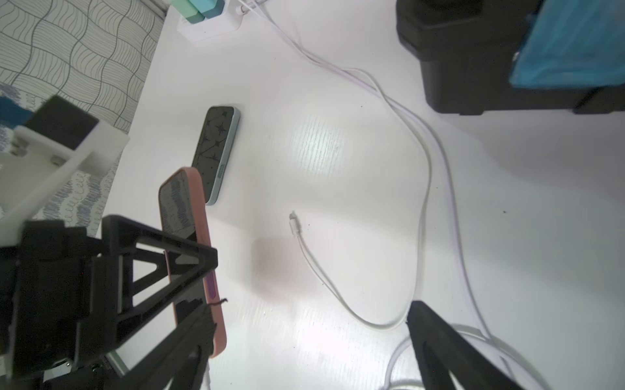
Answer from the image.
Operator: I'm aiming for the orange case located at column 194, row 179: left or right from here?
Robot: Left
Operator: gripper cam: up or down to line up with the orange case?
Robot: Up
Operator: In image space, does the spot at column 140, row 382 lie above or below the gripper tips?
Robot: Below
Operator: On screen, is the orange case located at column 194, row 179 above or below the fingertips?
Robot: Above
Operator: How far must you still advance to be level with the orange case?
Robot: 115 mm
